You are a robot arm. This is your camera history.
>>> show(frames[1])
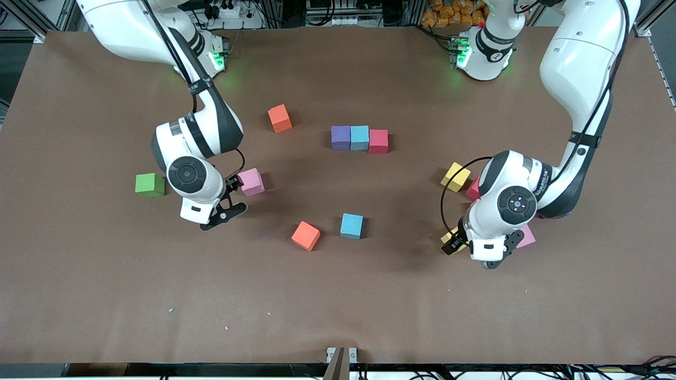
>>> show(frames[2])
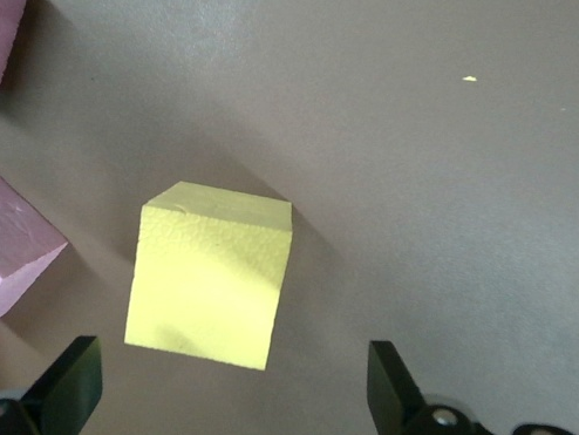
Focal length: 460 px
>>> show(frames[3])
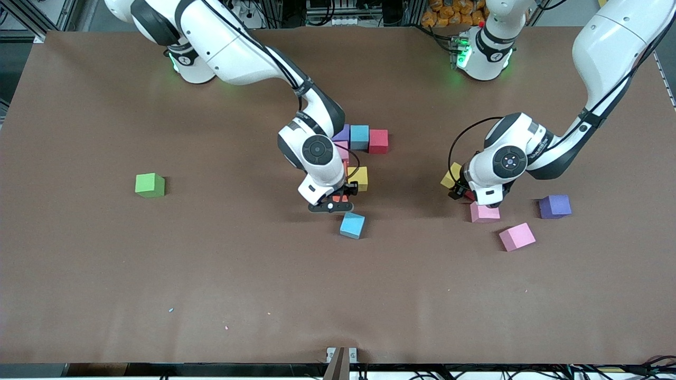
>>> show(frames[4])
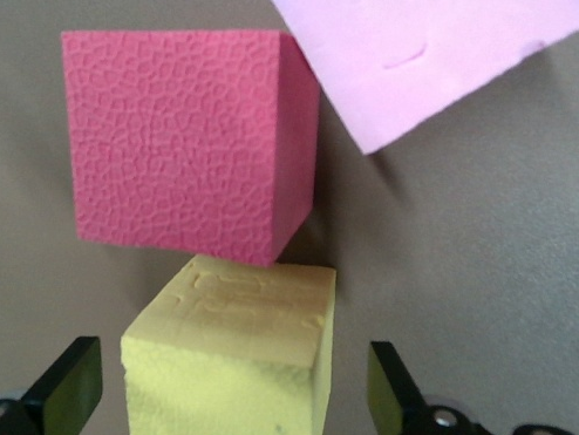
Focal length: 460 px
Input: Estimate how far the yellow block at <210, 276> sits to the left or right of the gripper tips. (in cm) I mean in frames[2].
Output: Left by 1.1 cm
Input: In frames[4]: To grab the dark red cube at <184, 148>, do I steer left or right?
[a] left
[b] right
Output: a
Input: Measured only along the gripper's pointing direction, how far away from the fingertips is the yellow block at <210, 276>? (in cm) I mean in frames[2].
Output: 1.8 cm
